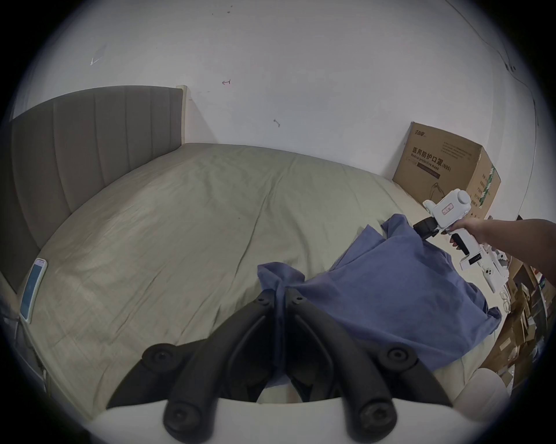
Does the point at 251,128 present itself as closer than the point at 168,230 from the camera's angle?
No

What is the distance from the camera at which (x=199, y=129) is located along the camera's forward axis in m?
0.850

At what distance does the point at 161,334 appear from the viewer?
126 millimetres

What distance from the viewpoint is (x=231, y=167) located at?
558 mm

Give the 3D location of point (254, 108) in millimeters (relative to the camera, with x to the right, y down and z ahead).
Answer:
(-138, -664, 801)

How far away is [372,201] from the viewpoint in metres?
0.539

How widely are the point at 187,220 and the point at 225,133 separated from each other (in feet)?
2.668

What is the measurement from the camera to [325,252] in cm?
28.8

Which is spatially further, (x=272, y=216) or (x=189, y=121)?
(x=189, y=121)

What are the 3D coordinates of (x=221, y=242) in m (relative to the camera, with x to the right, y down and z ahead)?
(-0.095, 0.033, 0.266)

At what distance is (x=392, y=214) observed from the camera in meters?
0.492

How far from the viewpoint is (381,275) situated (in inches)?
9.12

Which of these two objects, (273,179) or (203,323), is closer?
(203,323)

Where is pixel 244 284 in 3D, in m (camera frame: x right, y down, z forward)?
(-0.046, 0.083, 0.211)

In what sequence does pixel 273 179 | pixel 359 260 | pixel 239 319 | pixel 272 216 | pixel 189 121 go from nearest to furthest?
pixel 239 319 < pixel 359 260 < pixel 272 216 < pixel 273 179 < pixel 189 121

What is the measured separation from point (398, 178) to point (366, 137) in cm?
39.4

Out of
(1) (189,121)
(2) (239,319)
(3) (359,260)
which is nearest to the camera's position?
(2) (239,319)

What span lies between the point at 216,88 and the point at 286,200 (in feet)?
2.870

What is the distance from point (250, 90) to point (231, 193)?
75.9cm

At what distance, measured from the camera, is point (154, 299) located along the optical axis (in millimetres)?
158

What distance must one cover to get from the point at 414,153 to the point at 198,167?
1.272 meters

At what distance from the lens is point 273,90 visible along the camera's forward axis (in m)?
0.740

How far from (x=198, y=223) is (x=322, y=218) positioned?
27.2cm
